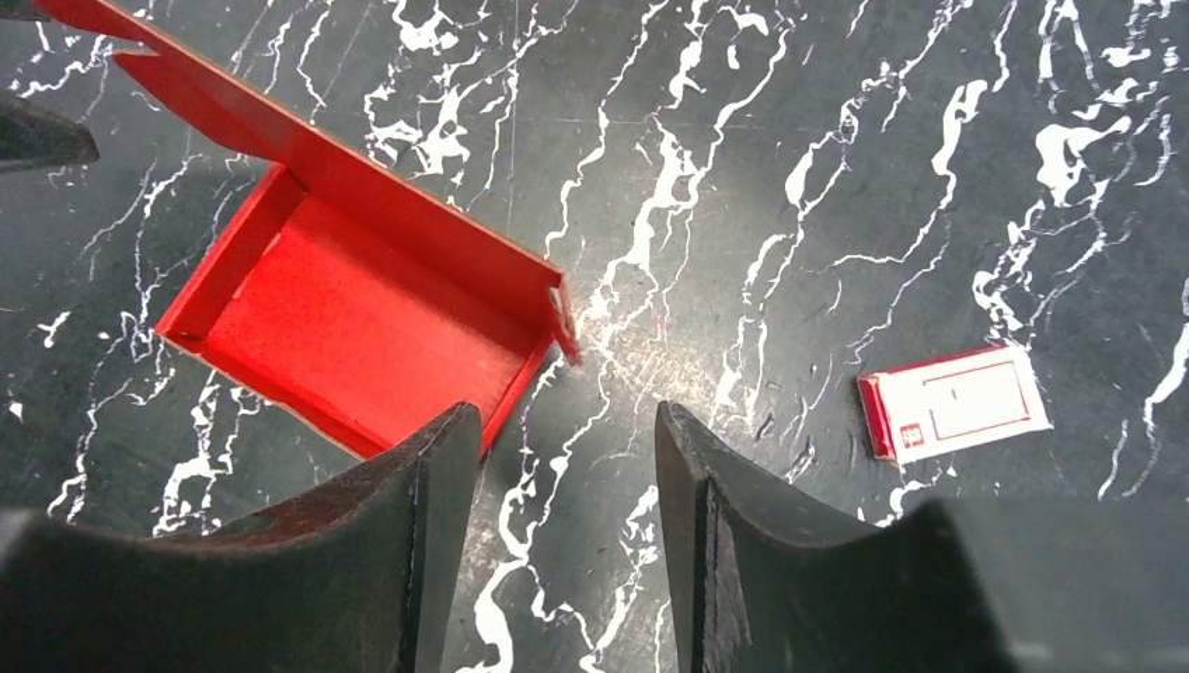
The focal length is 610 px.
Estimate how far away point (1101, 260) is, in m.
0.284
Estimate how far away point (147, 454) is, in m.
0.244
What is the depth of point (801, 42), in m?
0.282
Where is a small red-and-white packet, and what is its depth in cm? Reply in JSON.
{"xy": [955, 403], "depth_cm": 25.6}
